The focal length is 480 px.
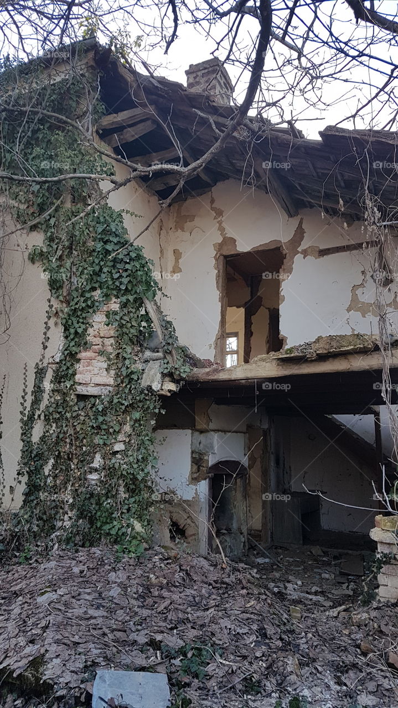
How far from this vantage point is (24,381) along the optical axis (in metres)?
6.76

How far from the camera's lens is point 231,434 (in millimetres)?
8656

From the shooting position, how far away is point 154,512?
7652mm

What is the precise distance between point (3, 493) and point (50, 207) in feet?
13.5

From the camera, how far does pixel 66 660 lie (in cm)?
345

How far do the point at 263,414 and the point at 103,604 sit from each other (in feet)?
20.6

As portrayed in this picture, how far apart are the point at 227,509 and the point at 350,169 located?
5.96 meters

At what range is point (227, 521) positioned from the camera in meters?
8.69

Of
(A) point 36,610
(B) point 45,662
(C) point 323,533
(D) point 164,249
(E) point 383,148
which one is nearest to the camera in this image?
(B) point 45,662

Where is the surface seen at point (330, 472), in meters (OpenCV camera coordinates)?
(3.19, 2.89, 11.74)

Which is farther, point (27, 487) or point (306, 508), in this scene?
point (306, 508)

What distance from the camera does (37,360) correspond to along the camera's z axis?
6.75 m

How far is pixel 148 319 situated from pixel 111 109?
360 cm

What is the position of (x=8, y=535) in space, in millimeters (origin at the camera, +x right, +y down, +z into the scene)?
(-2419, 2303, 6109)

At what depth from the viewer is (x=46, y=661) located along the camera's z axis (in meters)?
3.43

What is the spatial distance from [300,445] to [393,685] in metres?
8.34

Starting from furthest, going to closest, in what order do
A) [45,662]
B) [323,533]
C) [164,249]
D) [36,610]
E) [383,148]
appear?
[323,533] → [164,249] → [383,148] → [36,610] → [45,662]

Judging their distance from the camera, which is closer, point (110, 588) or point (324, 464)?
point (110, 588)

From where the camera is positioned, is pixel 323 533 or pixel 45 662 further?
pixel 323 533

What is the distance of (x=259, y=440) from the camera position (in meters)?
10.2

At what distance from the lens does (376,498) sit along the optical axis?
4414 millimetres

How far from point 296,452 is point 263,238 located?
19.5ft

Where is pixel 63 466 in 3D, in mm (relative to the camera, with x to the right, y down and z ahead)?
(-1772, 1472, 6301)
